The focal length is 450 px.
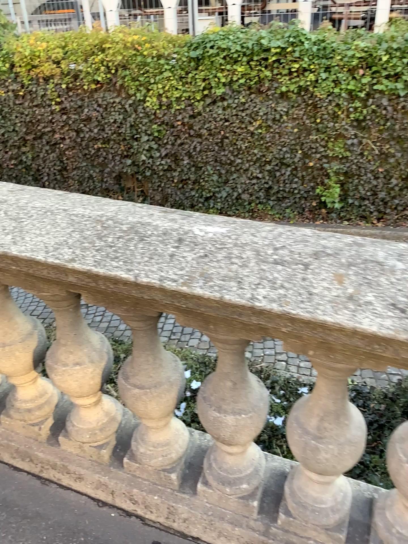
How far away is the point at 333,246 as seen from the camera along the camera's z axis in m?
0.96

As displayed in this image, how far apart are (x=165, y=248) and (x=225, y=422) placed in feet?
1.73

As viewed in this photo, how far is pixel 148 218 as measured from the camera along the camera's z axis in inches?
43.0

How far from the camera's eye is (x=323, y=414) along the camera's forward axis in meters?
1.11

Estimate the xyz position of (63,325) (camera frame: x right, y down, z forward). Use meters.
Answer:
(-0.41, 0.18, 1.34)

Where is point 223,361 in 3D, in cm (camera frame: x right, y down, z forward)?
(5, 25, 116)

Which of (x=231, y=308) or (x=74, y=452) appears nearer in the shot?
(x=231, y=308)

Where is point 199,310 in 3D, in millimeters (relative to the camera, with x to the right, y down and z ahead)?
(-7, 91, 927)

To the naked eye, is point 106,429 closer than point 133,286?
No

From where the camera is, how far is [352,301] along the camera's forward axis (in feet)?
2.65

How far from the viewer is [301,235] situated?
999 millimetres

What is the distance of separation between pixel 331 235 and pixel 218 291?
31 centimetres

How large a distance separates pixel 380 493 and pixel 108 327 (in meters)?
3.48

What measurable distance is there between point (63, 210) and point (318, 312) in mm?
689

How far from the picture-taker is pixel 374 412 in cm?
284

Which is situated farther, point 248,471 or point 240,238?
point 248,471

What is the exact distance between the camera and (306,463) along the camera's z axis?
3.78 feet

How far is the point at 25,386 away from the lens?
156cm

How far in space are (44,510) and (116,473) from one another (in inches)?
12.1

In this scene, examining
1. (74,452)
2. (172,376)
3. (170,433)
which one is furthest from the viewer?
(74,452)

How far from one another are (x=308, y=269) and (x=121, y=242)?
16.2 inches

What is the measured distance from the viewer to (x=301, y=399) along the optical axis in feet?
3.76

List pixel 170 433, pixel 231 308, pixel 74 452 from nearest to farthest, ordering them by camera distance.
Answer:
pixel 231 308 < pixel 170 433 < pixel 74 452
